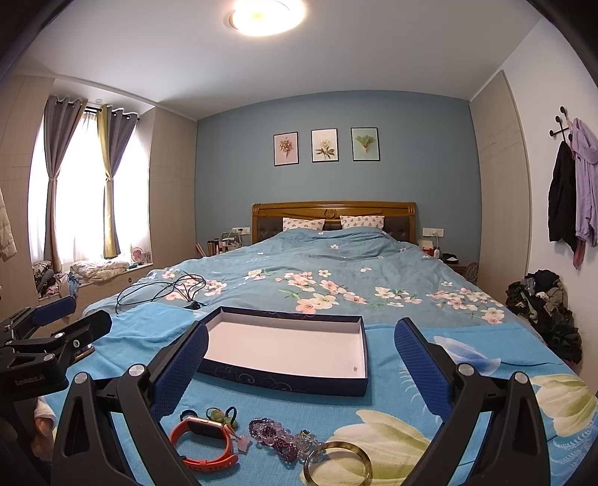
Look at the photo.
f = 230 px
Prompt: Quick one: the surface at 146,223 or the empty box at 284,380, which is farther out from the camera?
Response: I'd go with the surface at 146,223.

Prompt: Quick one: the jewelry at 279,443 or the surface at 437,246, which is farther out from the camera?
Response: I'd go with the surface at 437,246.

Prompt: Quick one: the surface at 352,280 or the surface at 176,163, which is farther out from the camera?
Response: I'd go with the surface at 176,163.

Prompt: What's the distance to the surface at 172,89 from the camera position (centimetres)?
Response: I'd say 169 cm.

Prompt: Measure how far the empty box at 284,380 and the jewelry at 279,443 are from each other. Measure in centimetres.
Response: Close to 9 cm.

